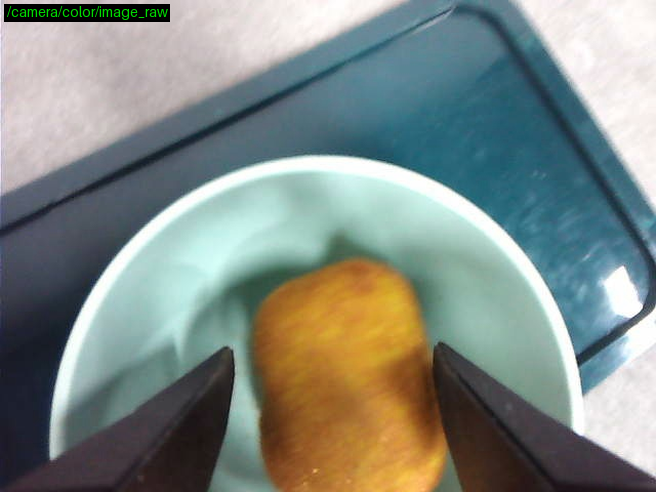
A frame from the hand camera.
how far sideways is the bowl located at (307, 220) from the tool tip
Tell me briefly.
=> Just about 0.4 inches left.
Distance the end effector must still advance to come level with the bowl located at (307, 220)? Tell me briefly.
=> Estimated 1.4 inches.
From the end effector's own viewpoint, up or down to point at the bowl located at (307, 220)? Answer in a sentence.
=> It's up.
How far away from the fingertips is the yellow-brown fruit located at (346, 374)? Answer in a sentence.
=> It's 0.3 inches.
